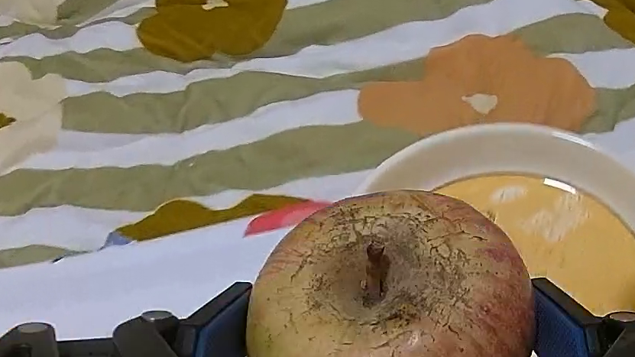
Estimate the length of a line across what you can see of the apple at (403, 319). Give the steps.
Physical size ≈ 6.3 cm
Edges: (247, 319), (533, 319)
Apparent size = 533 - 247 = 286 px
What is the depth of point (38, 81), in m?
0.777
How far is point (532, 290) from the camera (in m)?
0.126
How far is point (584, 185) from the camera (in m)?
0.340
